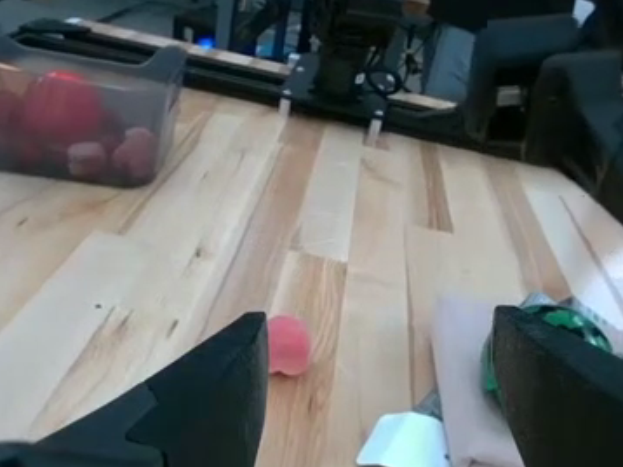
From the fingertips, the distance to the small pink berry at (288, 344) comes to 0.193 meters.
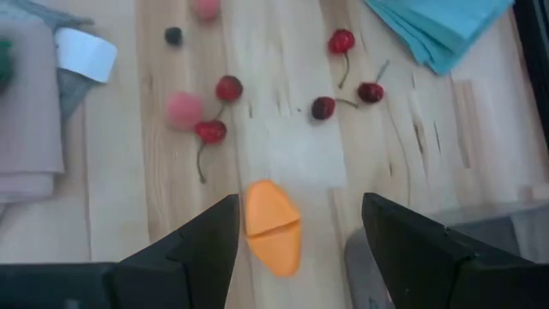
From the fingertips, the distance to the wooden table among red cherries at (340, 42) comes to 0.200 meters.
